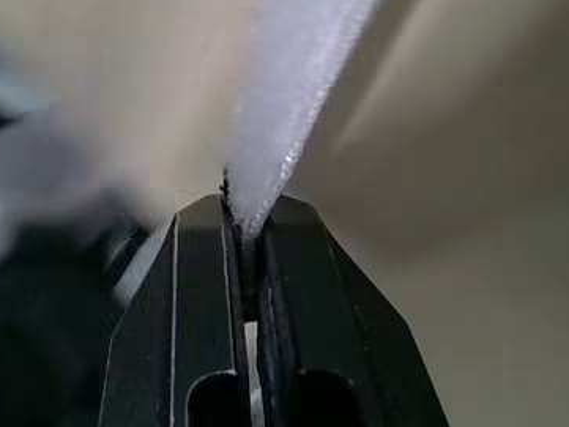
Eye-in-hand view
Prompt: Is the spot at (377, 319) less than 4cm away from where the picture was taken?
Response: No

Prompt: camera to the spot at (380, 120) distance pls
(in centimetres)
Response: 10cm from the camera.

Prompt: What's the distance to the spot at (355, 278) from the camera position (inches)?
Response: Around 3in.

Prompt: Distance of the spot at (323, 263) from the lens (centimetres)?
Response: Maybe 8cm.

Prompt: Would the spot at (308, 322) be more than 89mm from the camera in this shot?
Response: No

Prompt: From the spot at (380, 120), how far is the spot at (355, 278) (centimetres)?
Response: I get 3cm.

